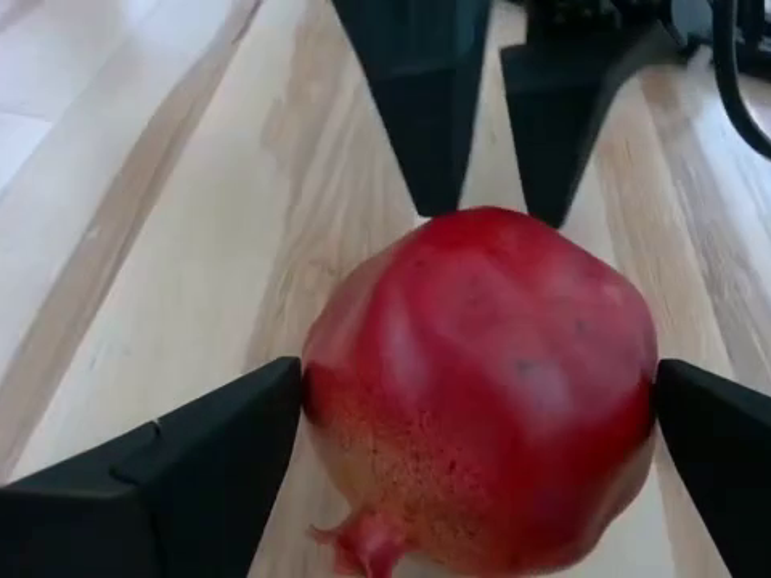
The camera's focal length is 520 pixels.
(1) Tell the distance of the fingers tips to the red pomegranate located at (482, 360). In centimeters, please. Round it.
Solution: Looks like 2 cm.
